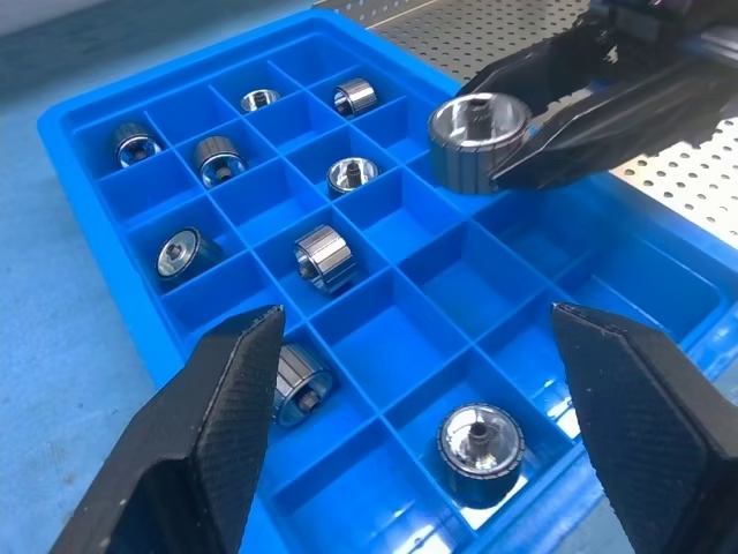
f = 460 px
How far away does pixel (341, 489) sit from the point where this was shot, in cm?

Pixel (341, 489) sits about 18.8 cm away.

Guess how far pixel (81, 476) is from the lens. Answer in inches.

Pixel (81, 476) sits about 8.5 in away.

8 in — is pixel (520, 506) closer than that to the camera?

Yes

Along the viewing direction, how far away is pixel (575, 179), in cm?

It's roughly 15.1 cm from the lens.

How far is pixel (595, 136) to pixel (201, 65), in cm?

Roughly 29.2 cm in a straight line.

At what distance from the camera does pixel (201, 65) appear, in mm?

About 325 mm.

